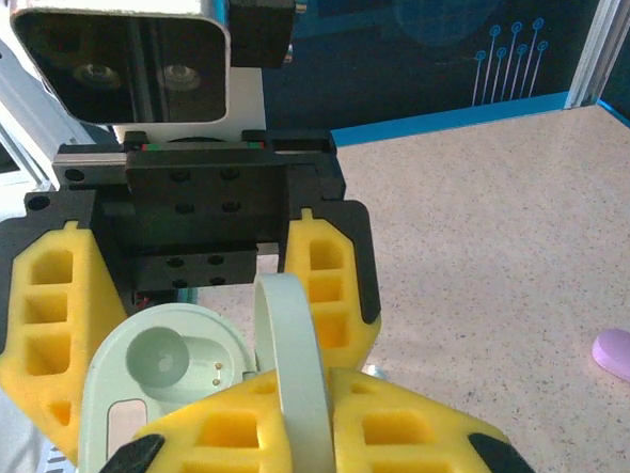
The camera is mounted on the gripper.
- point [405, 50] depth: 70.9 centimeters
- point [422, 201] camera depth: 61.2 centimeters
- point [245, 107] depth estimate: 14.1 centimeters
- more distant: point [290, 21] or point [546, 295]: point [546, 295]
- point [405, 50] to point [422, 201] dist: 28.2 centimeters
